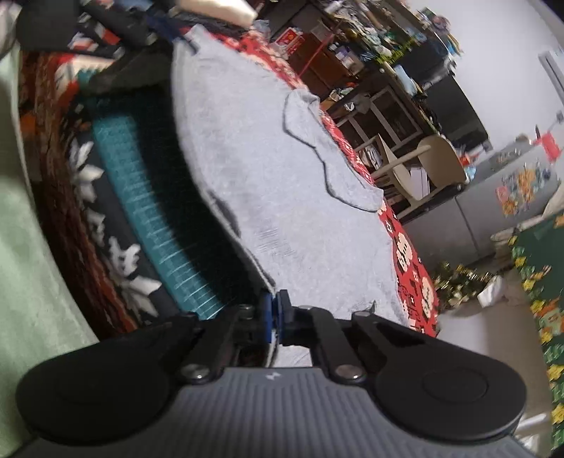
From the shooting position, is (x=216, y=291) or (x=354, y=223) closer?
(x=216, y=291)

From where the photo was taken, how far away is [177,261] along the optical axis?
174 mm

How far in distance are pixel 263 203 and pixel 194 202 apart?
7.8 centimetres

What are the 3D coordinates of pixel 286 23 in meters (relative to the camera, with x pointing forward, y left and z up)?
(1.953, -0.140, 2.034)

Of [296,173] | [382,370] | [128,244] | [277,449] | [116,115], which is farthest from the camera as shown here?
[296,173]

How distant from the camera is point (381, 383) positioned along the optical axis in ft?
0.153

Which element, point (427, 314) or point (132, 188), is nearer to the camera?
point (132, 188)

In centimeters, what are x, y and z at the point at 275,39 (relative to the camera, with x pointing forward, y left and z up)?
(191.5, -2.8, 174.6)

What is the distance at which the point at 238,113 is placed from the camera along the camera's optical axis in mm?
306

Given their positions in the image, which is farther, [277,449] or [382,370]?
[382,370]

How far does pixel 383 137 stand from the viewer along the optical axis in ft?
6.063

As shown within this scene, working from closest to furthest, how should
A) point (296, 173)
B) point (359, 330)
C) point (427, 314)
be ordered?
point (359, 330) < point (296, 173) < point (427, 314)

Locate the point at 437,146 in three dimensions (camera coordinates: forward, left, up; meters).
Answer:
(0.964, -0.750, 0.386)

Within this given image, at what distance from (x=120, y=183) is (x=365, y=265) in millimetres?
310

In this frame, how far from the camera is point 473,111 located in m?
1.440

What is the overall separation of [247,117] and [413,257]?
47.6 cm

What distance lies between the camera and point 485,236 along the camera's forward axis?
1331 millimetres

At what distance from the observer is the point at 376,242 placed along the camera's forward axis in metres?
0.407

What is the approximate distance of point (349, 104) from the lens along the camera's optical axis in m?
1.695

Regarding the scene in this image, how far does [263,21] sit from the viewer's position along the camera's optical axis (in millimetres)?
1748

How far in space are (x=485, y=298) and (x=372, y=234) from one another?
4.204 ft

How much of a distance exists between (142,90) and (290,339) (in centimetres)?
25.8

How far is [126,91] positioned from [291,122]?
0.257 m
